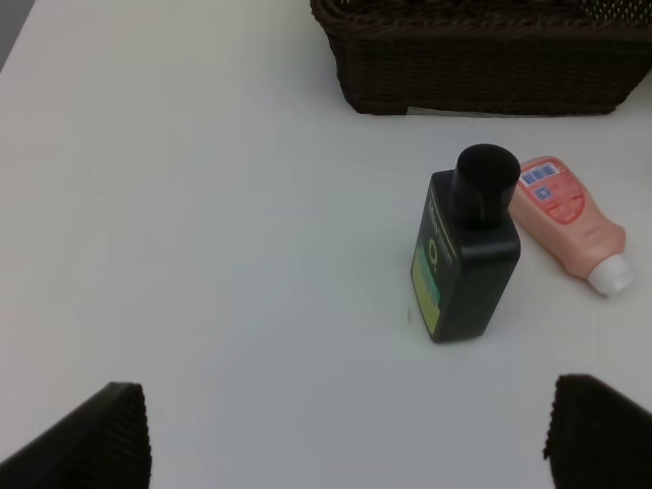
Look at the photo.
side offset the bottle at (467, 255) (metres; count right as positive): +0.070
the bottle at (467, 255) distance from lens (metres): 0.329
